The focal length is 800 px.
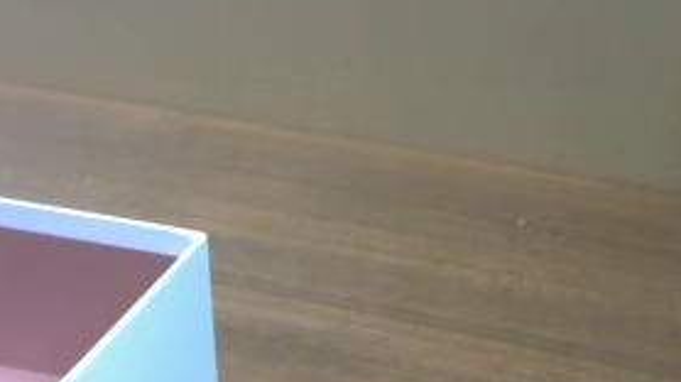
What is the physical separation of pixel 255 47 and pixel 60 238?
338mm

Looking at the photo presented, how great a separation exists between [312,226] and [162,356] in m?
0.219

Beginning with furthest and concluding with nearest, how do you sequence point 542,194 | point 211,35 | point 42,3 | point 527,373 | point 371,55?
point 42,3, point 211,35, point 371,55, point 542,194, point 527,373

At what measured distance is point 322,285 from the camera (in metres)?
0.469

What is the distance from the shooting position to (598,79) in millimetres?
576

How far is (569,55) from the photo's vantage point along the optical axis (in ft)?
1.889

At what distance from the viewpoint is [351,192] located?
1.877 feet

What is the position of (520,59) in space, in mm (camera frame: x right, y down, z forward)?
(138, -100, 591)

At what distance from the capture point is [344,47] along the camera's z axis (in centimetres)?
63.9

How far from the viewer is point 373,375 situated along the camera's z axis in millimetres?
397

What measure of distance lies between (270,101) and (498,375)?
1.182ft

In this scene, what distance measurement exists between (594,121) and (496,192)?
99mm

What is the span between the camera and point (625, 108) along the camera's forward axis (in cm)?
57.8

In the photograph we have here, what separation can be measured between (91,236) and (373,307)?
0.521 ft

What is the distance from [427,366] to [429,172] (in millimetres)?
227

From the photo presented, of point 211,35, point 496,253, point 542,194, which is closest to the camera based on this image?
point 496,253

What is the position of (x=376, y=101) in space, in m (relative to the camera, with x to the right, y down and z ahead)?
(0.031, -0.072, 0.650)

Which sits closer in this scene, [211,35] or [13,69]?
[211,35]

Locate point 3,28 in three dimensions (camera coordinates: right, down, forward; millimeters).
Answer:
(-280, -139, 744)

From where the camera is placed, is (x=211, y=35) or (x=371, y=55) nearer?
(x=371, y=55)

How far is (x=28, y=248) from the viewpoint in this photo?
369 millimetres

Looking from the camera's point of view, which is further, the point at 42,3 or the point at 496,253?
the point at 42,3

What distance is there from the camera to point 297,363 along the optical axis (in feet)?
1.333
